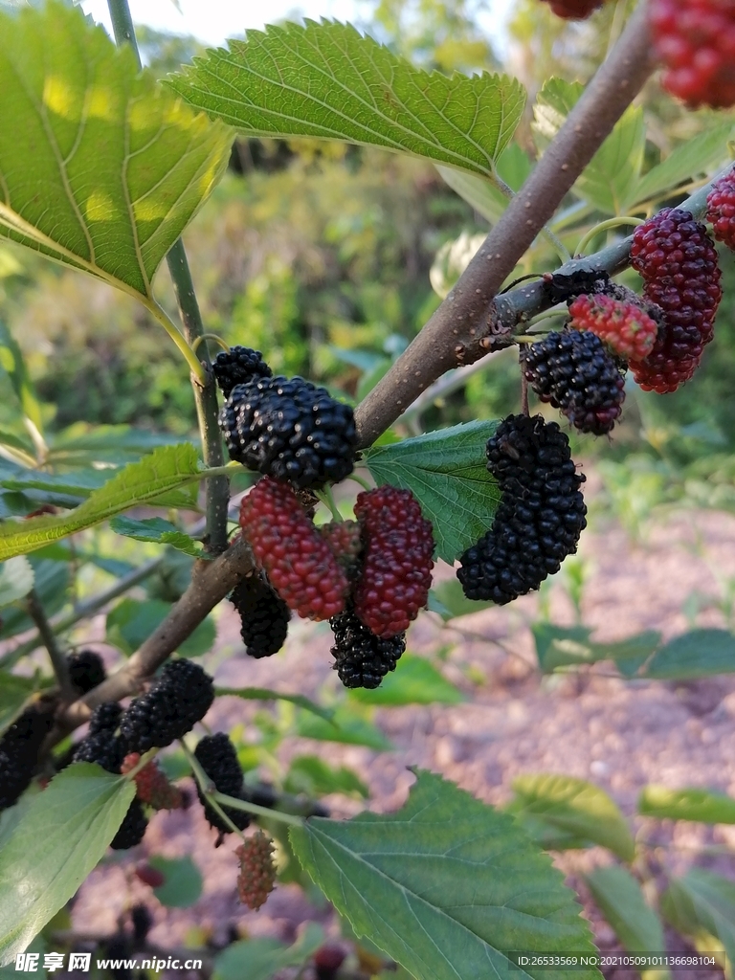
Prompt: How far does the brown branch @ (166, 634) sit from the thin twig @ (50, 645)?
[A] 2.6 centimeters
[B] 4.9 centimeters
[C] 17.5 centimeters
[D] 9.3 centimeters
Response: B

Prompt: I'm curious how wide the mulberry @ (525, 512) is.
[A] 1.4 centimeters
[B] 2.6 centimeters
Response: A

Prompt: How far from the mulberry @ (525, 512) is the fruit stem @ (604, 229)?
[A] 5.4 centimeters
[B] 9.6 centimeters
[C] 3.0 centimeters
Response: A

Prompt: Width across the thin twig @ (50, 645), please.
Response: 0.3 centimeters.

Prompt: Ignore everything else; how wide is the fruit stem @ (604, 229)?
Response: 0.2 centimeters.

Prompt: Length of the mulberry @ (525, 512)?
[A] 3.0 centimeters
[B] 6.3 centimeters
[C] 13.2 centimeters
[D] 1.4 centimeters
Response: A

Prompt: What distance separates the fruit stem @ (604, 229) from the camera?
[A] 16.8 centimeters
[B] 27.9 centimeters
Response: A

